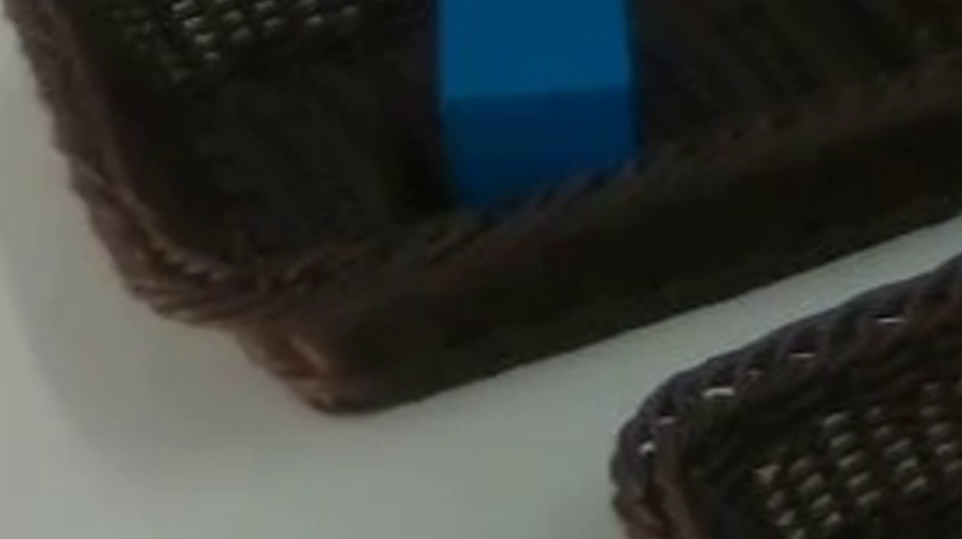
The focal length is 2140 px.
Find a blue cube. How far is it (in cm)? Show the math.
Pixel: (536, 43)
Opposite edges: (438, 92), (630, 74)
Apparent span = √((630 - 438)² + (92 - 74)²) = 193 px
Physical span ≈ 4.9 cm
Distance from the camera = focal length × physical span / apparent span = 2140 × 4.9 / 193 = 54.3 cm
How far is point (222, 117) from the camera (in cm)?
62.7
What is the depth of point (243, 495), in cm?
55.0
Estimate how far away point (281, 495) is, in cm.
54.9
